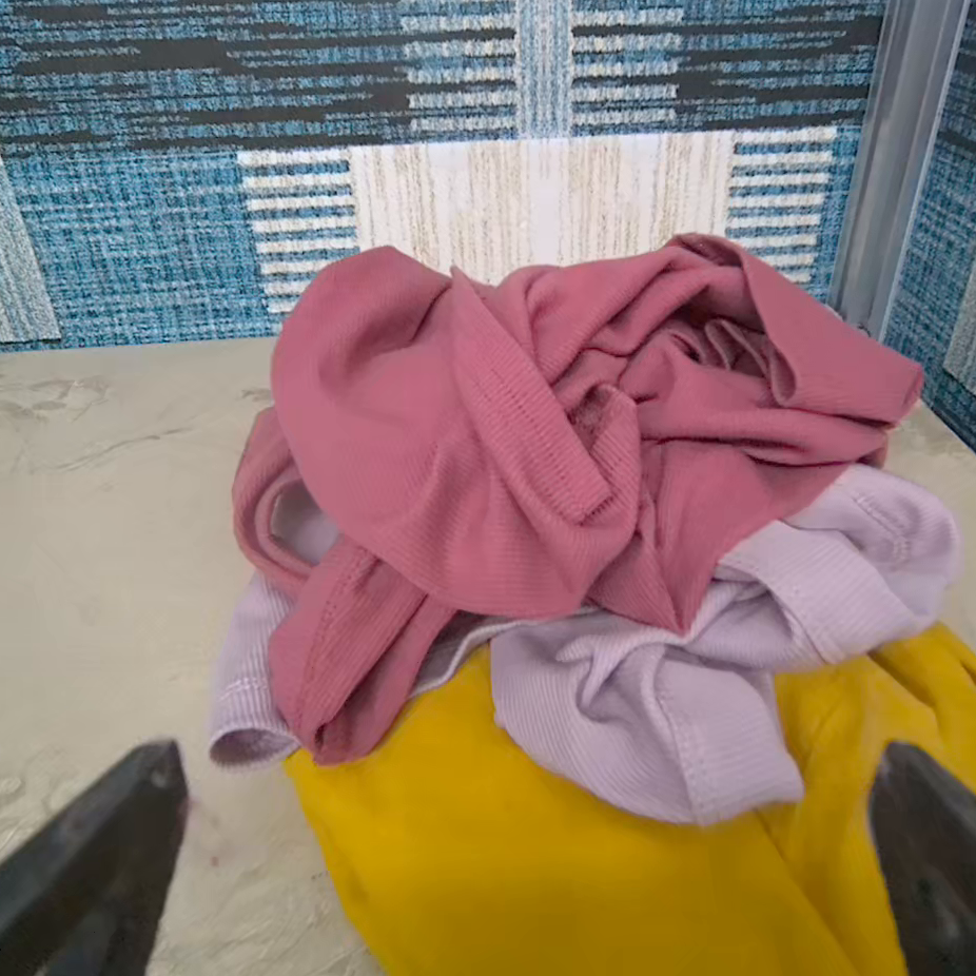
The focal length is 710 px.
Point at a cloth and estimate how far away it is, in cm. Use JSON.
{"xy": [549, 435], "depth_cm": 20.3}
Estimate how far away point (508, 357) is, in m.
0.210
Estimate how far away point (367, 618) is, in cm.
20.2
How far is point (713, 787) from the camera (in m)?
0.165
